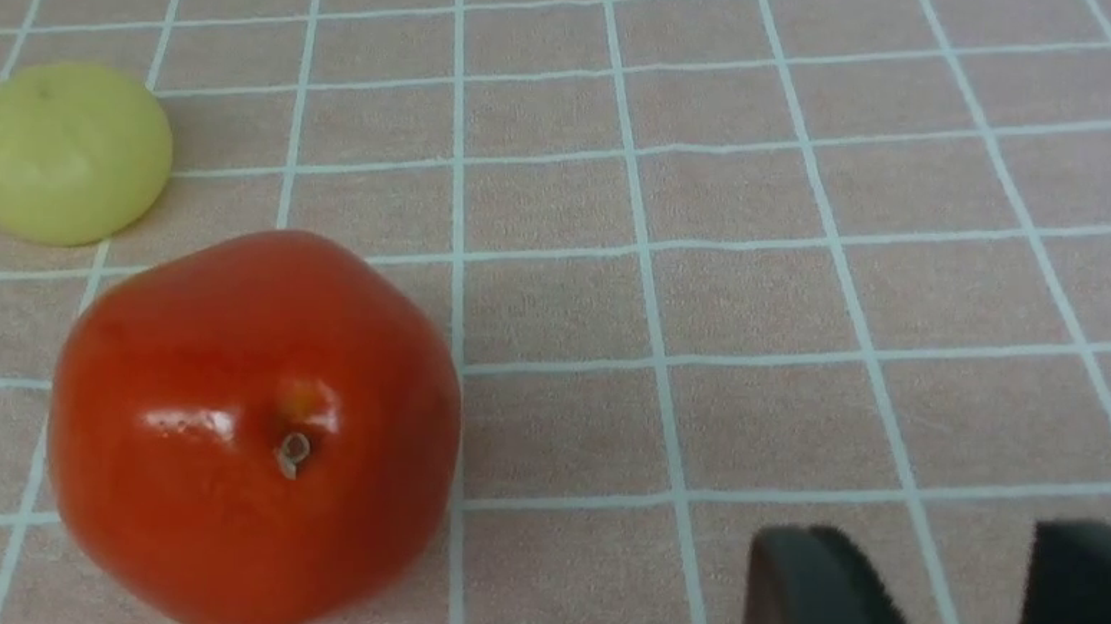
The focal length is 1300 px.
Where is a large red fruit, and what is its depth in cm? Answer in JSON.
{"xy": [256, 376], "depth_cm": 22.0}
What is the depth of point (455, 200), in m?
0.360
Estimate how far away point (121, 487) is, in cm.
22.5
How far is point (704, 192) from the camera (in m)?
0.354
